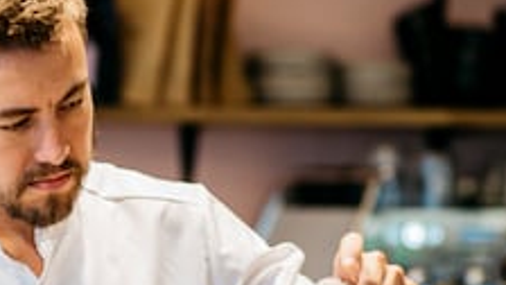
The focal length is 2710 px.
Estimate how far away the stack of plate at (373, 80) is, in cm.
518.8
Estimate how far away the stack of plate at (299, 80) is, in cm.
513.3
